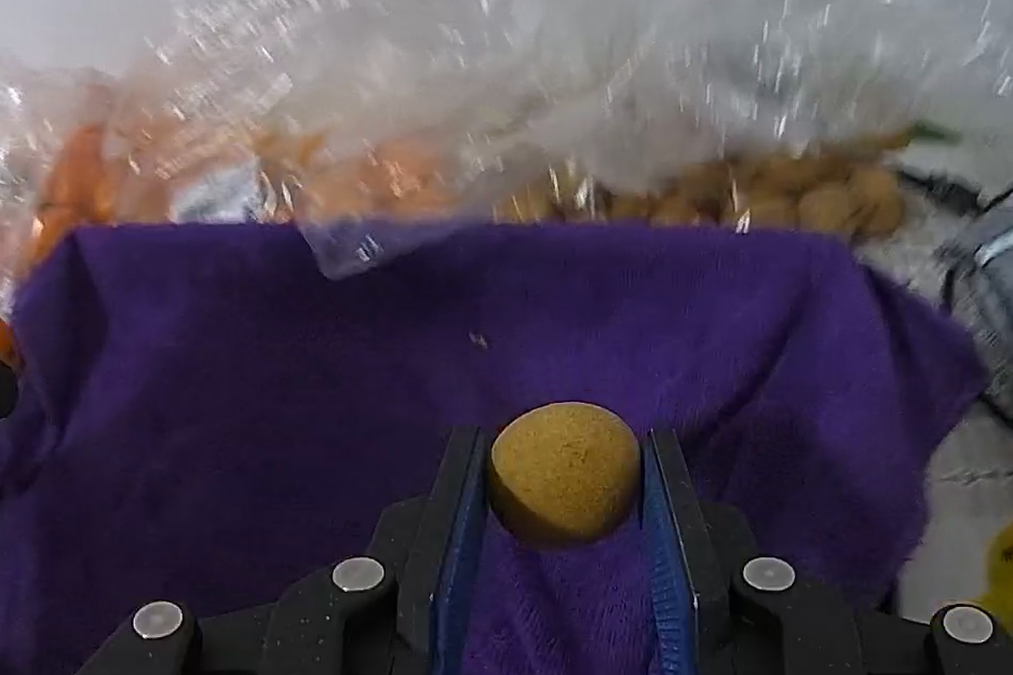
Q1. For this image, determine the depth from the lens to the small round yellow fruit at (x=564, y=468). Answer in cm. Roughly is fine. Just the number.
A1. 11

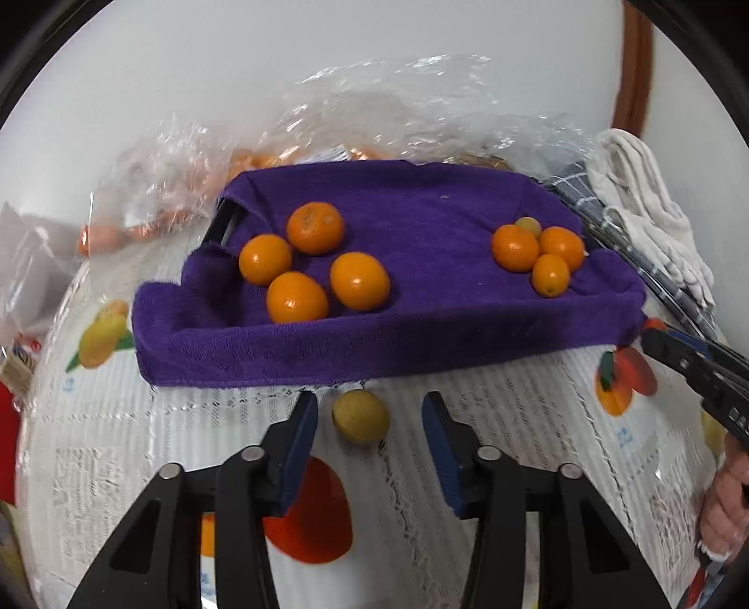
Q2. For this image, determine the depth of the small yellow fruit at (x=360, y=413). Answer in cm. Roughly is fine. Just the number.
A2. 11

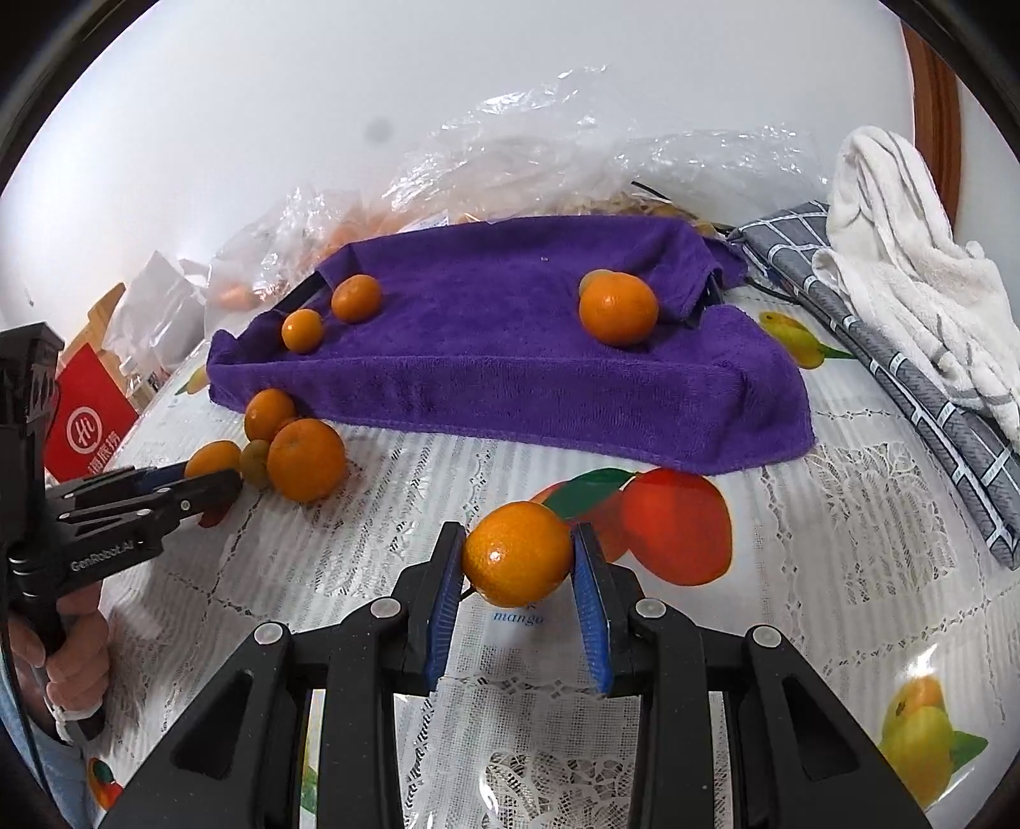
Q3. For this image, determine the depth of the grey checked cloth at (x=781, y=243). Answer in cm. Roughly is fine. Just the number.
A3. 22

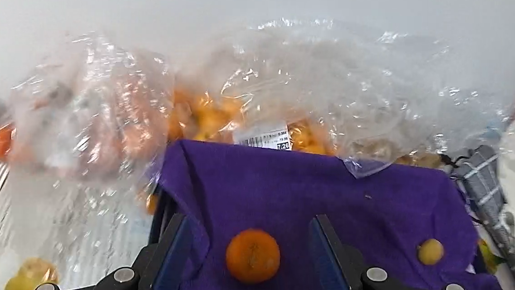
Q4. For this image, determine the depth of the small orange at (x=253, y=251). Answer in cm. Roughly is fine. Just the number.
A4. 19

